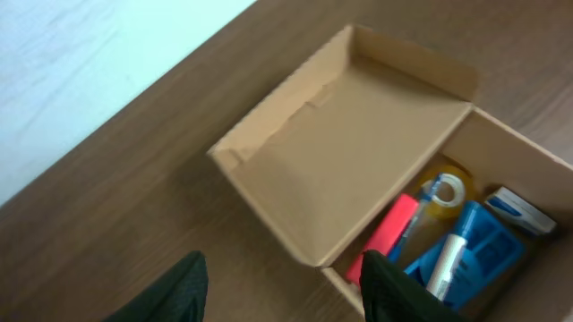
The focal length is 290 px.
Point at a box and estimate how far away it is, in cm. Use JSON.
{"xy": [371, 114], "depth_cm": 27.9}
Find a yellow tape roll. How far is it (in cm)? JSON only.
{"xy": [457, 190], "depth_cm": 30.8}
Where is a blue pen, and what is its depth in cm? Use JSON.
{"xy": [428, 195], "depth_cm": 30.2}
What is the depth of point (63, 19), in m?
0.34
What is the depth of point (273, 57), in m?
0.43
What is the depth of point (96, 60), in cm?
38.8
